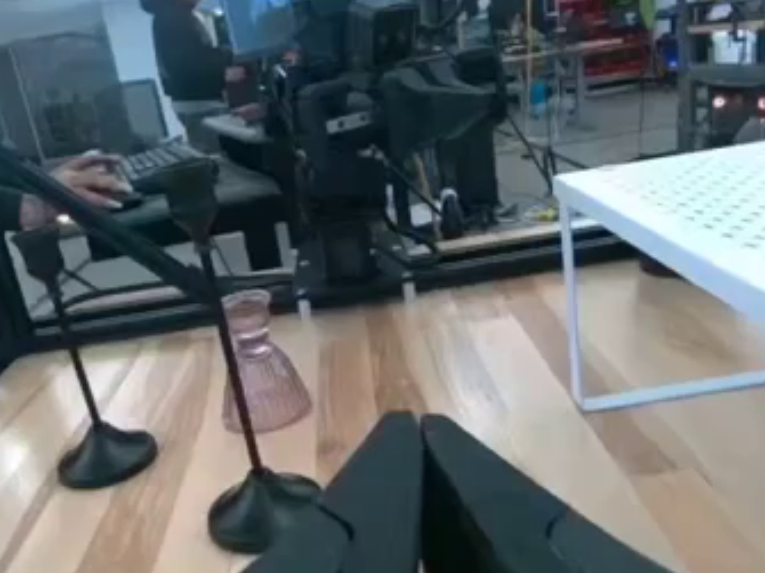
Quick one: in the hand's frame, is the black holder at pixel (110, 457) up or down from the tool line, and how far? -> 8.3 inches down.
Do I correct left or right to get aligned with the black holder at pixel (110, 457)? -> Left.
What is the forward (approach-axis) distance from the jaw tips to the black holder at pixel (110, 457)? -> Approximately 13.6 inches.
